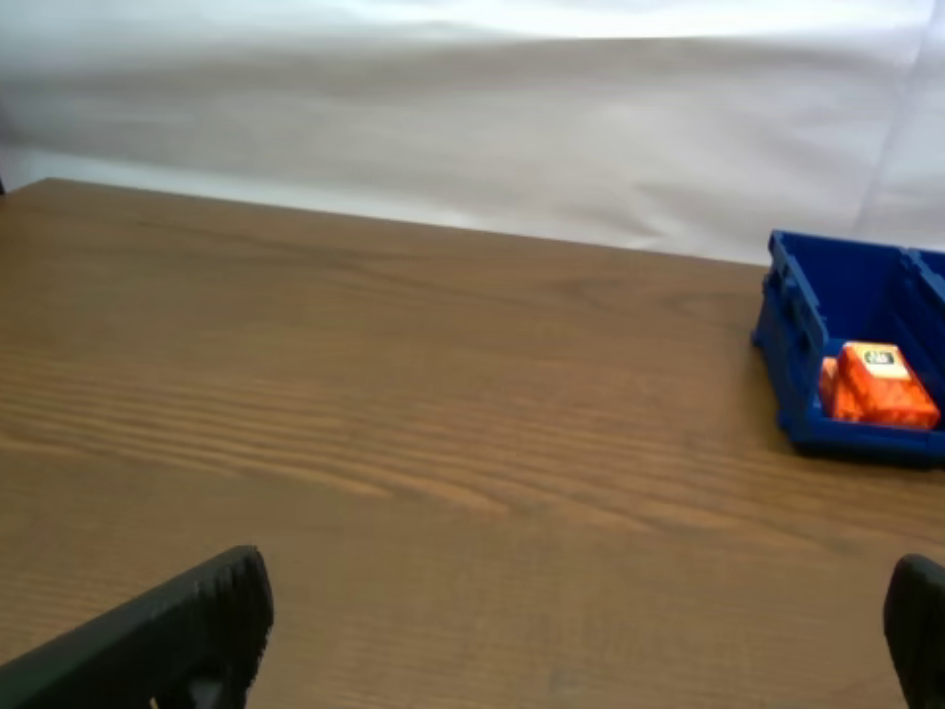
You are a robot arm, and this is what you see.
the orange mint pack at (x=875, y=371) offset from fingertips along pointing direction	27.1 cm
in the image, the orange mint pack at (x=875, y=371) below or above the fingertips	above
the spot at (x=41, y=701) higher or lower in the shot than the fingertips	lower
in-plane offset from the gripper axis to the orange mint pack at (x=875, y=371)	right by 16.5 cm, then down by 10.1 cm
